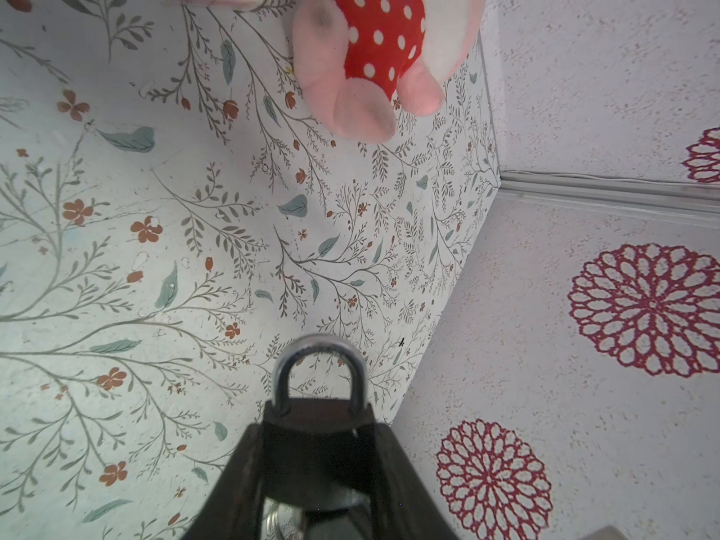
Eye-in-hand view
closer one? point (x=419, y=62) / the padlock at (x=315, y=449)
the padlock at (x=315, y=449)

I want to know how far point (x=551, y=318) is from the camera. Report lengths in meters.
around 0.609 m

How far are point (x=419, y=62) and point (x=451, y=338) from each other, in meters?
around 0.529 m

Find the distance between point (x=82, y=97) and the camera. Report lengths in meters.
around 0.135 m

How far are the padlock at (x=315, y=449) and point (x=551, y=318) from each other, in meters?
around 0.637 m

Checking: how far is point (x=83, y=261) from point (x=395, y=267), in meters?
around 0.349 m

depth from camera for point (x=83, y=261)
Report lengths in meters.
around 0.152 m

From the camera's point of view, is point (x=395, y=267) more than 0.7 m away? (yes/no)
no

